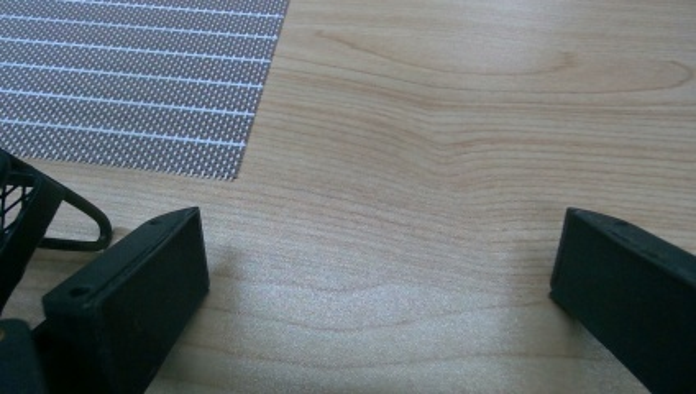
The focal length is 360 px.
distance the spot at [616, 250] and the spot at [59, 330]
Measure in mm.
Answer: Approximately 95 millimetres
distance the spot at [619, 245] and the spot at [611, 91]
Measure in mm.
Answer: Approximately 88 millimetres
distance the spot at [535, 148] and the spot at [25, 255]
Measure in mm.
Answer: Approximately 136 millimetres
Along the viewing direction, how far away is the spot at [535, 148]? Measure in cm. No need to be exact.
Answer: Approximately 12 centimetres
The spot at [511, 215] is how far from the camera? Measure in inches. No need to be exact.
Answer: Approximately 4 inches
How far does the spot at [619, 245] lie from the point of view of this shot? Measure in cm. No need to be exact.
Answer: Approximately 7 centimetres
